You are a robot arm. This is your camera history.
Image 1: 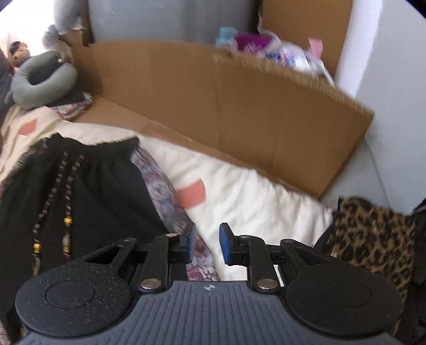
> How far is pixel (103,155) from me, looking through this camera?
0.355 metres.
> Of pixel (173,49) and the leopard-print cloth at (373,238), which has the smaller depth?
The leopard-print cloth at (373,238).
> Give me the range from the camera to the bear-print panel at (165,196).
0.303 metres.
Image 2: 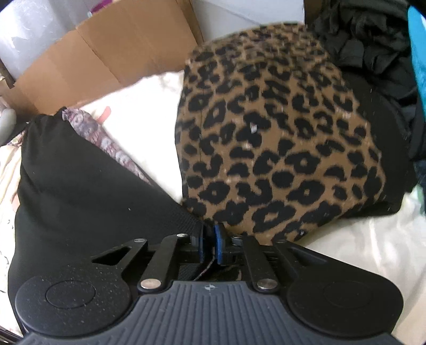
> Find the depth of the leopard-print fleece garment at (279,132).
0.158 metres.
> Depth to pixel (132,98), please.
0.348 metres.
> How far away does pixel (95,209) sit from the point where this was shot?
0.199 metres.
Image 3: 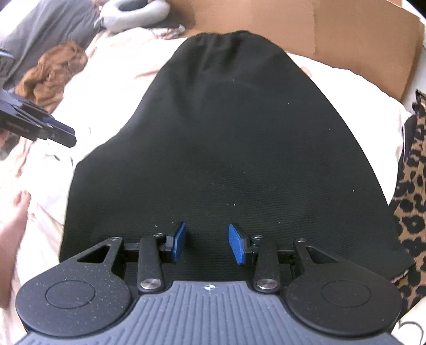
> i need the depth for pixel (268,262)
0.070 metres.
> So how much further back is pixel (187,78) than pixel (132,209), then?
0.126 metres.
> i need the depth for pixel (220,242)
0.162 metres.
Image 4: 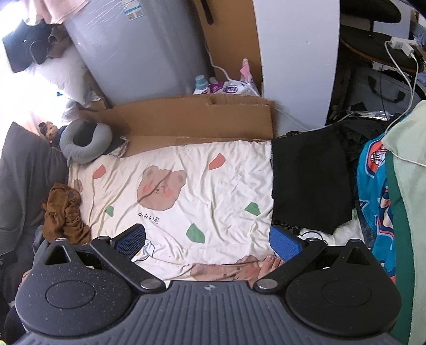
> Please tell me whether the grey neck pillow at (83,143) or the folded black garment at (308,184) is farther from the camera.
The grey neck pillow.
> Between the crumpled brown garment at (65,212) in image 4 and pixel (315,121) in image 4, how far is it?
1.119 metres.
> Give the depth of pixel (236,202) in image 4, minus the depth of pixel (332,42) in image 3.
0.393 metres.
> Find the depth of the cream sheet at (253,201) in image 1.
0.324 metres.
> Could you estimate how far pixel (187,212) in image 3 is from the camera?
0.183 metres.
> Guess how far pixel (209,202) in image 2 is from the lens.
0.186 metres.
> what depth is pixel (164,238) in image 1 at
0.090 metres.
